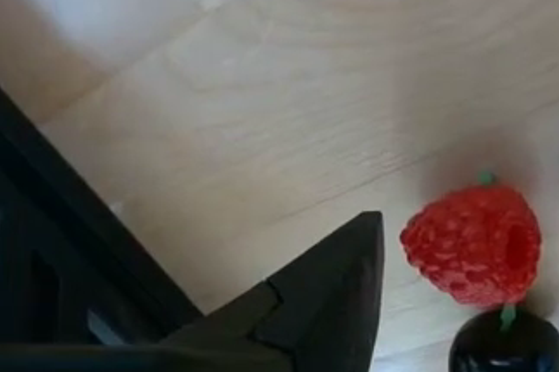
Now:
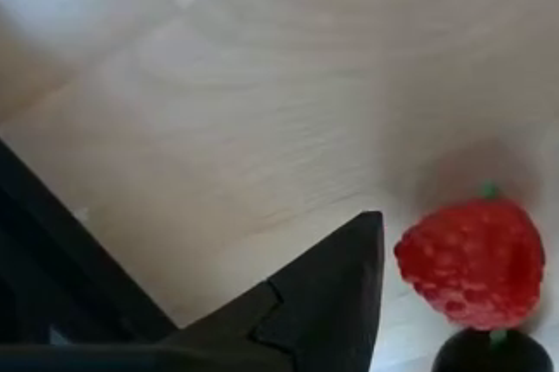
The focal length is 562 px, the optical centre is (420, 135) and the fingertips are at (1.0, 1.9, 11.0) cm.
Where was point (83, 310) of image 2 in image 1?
[119, 296]
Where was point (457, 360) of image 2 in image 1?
[473, 342]
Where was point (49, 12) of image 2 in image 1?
[88, 20]
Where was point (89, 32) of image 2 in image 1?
[123, 36]
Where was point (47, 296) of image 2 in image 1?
[86, 281]
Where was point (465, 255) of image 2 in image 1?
[465, 238]
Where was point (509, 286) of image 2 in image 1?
[507, 265]
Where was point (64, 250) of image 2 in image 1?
[101, 240]
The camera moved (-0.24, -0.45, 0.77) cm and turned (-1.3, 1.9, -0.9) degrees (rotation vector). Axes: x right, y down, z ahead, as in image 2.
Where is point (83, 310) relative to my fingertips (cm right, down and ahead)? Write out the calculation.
In image 1: (119, 296)
Lens distortion: small
With the camera's turn undone = (119, 296) rotated by (1.3, -1.9, 0.9) degrees = (94, 280)
Shift in y = 280 - 310 = -30 px
Pixels from centre = 280 - 135 = 145 px
Depth = (focal length · move down - pixels from centre · move ahead) / shift = (562 · (-0.45) - 145 · 0.77) / (-30) = (-252.9 - 111.65) / (-30) = -364.55 / (-30) = 12.2 cm
Right of the camera = (x - centre x) · depth / focal length = (83 - 420) · 12.2 / 562 = -7.3 cm
Down from the camera = (y - centre y) · depth / focal length = (310 - 135) · 12.2 / 562 = 3.8 cm
From the fingertips = (right, down, depth) - fingertips = (-7.3, 3.8, 12.2) - (1.0, 1.9, 11.0) = (-8.3, 1.9, 1.2) cm
If I closed now, would that point be between the fingertips? no
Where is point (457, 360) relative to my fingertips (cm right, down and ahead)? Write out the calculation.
In image 1: (473, 342)
Lens distortion: small
With the camera's turn undone = (473, 342) rotated by (1.3, -1.9, 0.9) degrees = (451, 328)
Shift in y = 328 - 360 = -32 px
Pixels from centre = 328 - 135 = 193 px
Depth = (focal length · move down - pixels from centre · move ahead) / shift = (562 · (-0.45) - 193 · 0.77) / (-32) = (-252.9 - 148.61) / (-32) = -401.51 / (-32) = 12.5 cm
Right of the camera = (x - centre x) · depth / focal length = (457 - 420) · 12.5 / 562 = 0.8 cm
Down from the camera = (y - centre y) · depth / focal length = (360 - 135) · 12.5 / 562 = 5.0 cm
From the fingertips = (right, down, depth) - fingertips = (0.8, 5.0, 12.5) - (1.0, 1.9, 11.0) = (-0.2, 3.1, 1.5) cm
If I closed now, would that point be between the fingertips? no
